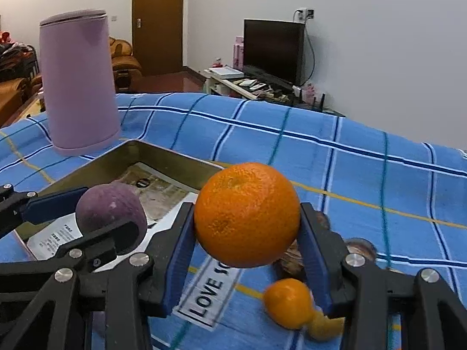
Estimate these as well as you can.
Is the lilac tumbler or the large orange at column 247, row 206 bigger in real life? the lilac tumbler
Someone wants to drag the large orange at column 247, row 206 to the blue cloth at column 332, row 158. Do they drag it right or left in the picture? right
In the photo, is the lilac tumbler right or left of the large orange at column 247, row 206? left
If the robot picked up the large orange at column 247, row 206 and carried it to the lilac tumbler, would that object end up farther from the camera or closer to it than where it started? farther
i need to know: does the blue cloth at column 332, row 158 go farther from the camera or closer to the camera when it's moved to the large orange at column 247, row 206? closer
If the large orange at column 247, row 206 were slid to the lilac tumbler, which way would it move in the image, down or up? up
